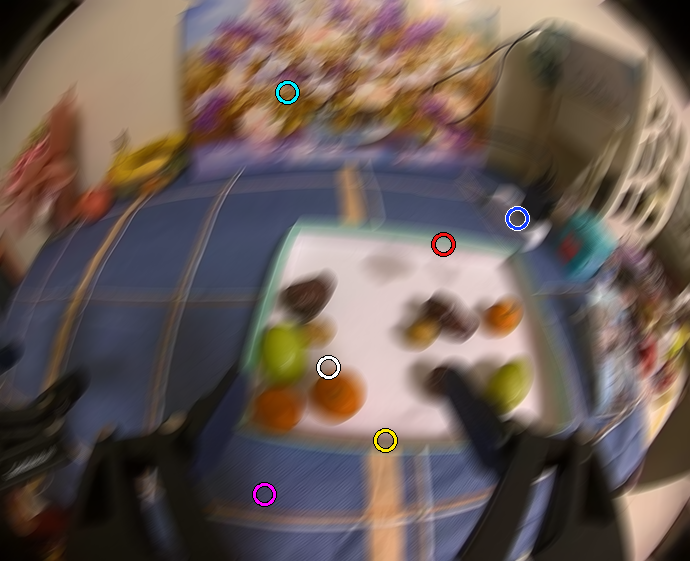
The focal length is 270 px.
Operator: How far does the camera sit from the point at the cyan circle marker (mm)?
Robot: Approx. 351 millimetres
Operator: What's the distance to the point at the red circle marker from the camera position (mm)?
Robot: Approx. 301 millimetres
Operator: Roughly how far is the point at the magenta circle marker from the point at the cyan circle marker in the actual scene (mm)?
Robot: Approx. 542 millimetres
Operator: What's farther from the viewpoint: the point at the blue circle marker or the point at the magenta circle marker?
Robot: The point at the blue circle marker
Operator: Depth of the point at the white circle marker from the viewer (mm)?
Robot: Approx. 225 millimetres
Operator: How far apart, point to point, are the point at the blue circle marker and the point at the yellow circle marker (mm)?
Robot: Approx. 375 millimetres
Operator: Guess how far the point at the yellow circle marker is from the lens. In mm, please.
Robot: Approx. 188 millimetres
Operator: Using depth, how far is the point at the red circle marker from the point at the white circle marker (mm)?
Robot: Approx. 199 millimetres
